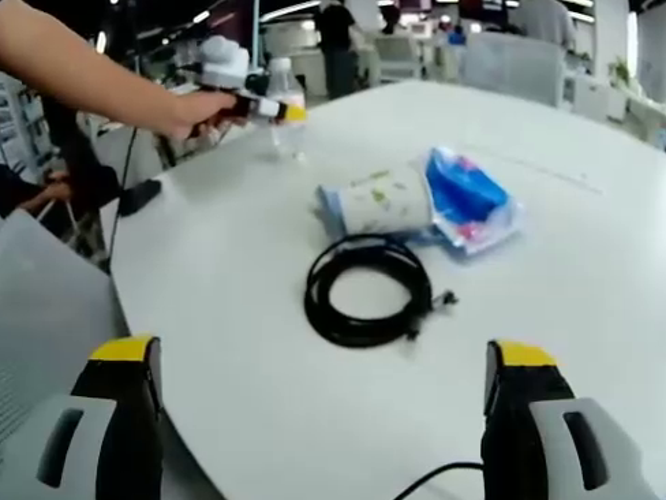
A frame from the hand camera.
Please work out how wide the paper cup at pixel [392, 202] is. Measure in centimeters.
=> My estimate is 8.2 centimeters.
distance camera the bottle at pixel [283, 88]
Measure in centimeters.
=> About 43.9 centimeters from the camera.
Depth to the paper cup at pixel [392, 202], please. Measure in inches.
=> I'd estimate 10.0 inches.
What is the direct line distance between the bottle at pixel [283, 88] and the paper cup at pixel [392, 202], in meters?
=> Roughly 0.298 meters.
